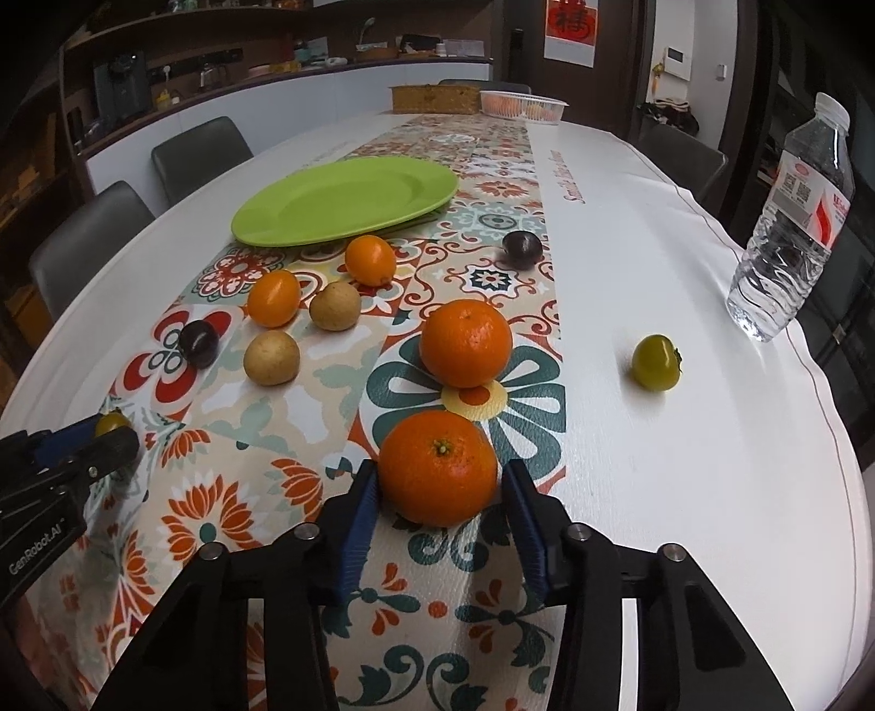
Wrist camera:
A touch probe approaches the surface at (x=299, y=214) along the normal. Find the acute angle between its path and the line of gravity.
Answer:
Approx. 1 degree
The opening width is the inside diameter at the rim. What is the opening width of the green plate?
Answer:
Approx. 0.198 m
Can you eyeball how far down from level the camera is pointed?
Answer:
Approx. 48 degrees
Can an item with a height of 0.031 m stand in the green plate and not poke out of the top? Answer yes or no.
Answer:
No
